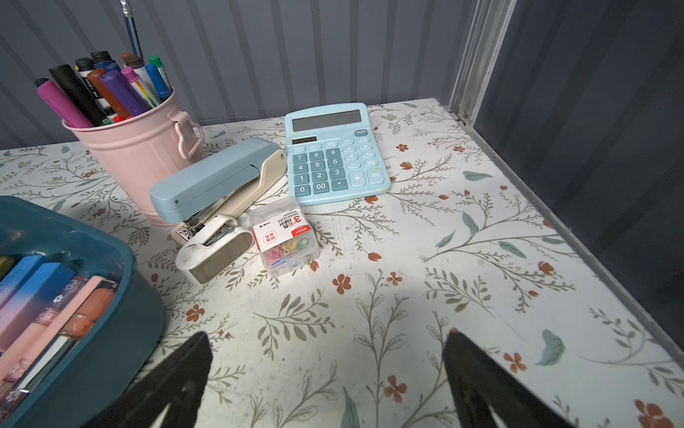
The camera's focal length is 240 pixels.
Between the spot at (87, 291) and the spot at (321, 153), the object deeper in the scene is the spot at (321, 153).
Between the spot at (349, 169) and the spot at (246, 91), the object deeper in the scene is the spot at (246, 91).
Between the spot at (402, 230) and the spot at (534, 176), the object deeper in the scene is the spot at (534, 176).
